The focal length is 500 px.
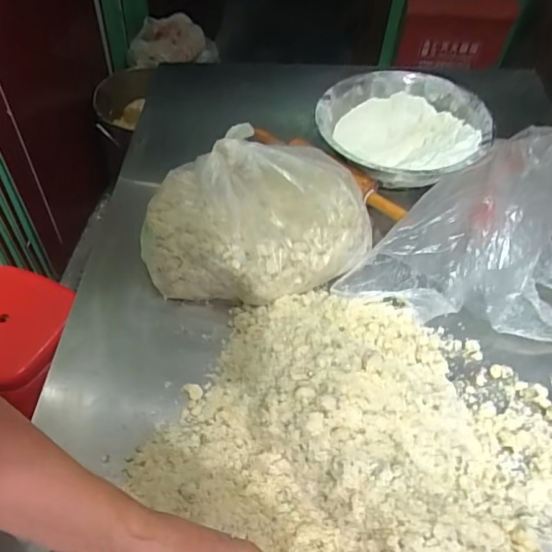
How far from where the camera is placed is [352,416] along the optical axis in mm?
517

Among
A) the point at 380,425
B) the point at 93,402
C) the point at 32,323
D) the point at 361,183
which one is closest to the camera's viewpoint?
the point at 380,425

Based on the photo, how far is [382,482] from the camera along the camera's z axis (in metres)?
0.467

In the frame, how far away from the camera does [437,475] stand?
1.706 feet

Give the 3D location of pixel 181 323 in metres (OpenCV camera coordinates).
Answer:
(-0.136, 0.068, 0.693)

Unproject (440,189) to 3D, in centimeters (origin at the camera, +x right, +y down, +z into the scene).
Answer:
(23.2, -11.9, 77.1)

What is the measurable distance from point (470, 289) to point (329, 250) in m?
0.185

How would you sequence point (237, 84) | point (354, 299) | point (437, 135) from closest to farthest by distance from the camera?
point (354, 299) < point (437, 135) < point (237, 84)

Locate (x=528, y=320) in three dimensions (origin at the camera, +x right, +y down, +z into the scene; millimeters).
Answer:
(326, 62, 689)

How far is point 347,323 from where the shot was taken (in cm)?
66.5

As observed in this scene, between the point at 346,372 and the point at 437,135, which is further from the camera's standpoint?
the point at 437,135

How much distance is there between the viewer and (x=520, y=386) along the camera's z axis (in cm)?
64.8

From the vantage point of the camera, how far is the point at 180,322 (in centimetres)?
69.6

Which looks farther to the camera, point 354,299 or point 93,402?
point 354,299

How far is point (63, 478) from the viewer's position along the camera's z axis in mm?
294

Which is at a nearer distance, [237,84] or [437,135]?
[437,135]

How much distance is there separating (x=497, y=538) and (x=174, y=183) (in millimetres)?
620

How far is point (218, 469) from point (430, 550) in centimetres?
22.3

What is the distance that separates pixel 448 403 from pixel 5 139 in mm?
1357

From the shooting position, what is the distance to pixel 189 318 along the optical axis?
70.5cm

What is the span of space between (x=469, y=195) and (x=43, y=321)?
89.5cm

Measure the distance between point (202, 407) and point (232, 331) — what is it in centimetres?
12.5

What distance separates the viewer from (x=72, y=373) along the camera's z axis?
0.629m
